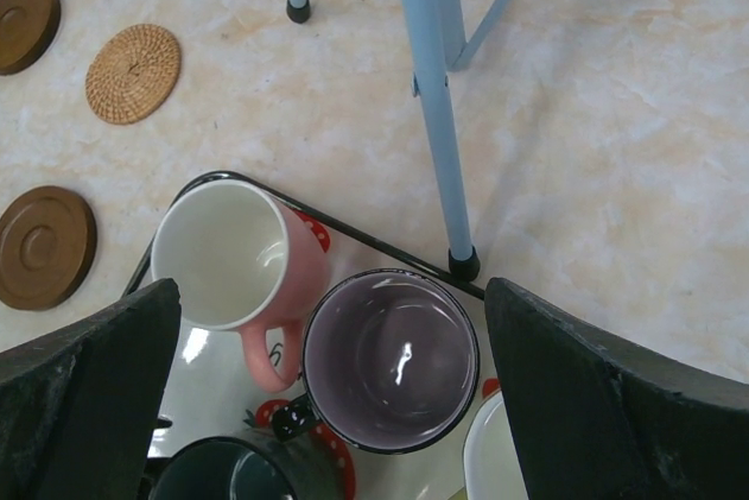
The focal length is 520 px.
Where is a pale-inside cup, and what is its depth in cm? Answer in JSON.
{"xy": [221, 241], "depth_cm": 32.1}
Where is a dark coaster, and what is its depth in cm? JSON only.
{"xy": [43, 245], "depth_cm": 44.0}
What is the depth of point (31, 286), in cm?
43.1
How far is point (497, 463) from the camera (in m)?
0.20
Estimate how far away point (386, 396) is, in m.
0.33
